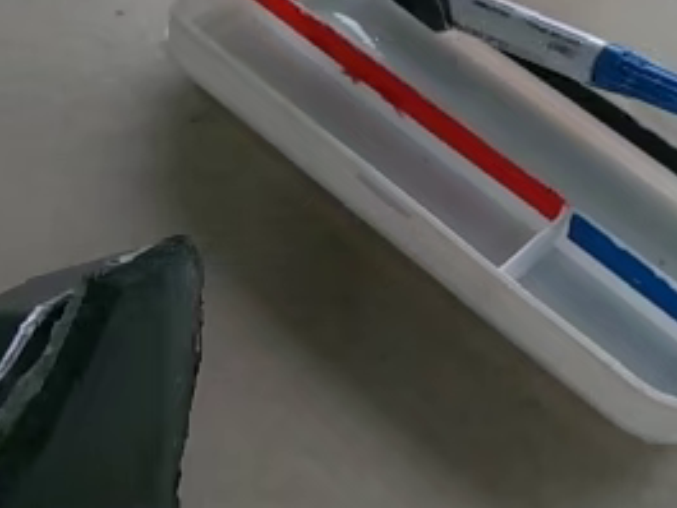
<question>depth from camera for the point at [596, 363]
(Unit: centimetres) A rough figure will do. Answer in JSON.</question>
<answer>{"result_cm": 25}</answer>
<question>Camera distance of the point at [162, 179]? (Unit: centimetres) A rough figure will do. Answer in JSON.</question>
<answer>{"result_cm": 29}</answer>
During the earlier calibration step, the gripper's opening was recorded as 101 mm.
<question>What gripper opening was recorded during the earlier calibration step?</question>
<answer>The recorded gripper opening was 101 mm.</answer>
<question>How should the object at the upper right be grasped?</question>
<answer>Gently, around the middle of its barrel</answer>
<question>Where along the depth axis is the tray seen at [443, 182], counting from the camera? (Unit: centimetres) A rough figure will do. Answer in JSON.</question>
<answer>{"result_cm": 28}</answer>
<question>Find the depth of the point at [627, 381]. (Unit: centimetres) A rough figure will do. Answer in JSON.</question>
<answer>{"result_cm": 24}</answer>
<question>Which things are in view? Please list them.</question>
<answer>White divided tray, blue-and-white marker-like object, dark gripper finger</answer>
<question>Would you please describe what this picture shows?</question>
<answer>A white compartmented tray with red and blue strips along its divider sits on a greyish surface, with a blue-and-white pen-like object at the upper right and a dark gripper finger at the lower left.</answer>
